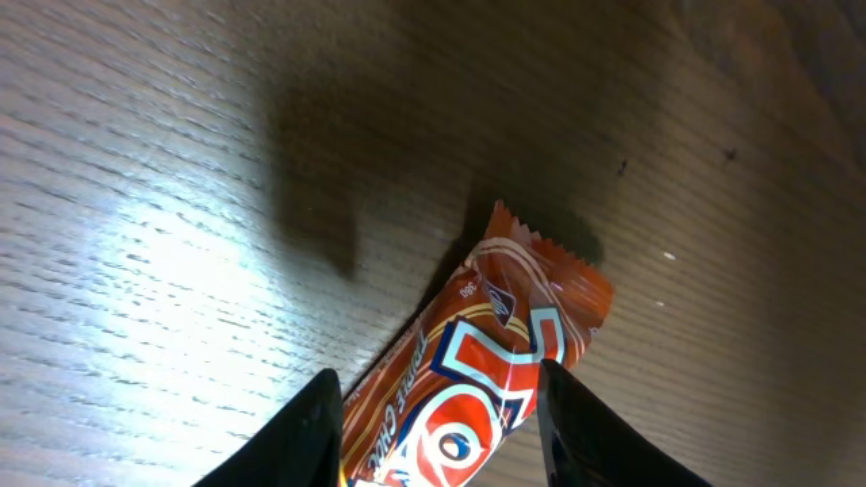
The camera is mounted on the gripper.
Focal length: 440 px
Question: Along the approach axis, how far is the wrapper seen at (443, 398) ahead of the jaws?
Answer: 1.2 centimetres

